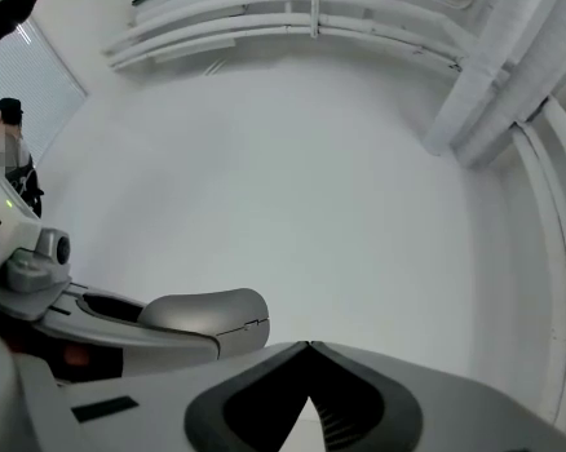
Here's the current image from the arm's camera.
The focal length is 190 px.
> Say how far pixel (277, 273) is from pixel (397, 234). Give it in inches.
19.3 inches
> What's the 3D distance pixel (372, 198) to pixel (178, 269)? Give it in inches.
33.4 inches
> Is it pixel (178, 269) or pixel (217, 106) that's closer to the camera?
pixel (178, 269)
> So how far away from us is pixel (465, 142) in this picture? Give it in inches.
28.3 inches
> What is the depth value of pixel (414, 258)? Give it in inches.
24.9 inches
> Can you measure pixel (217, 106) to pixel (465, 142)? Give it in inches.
56.4 inches
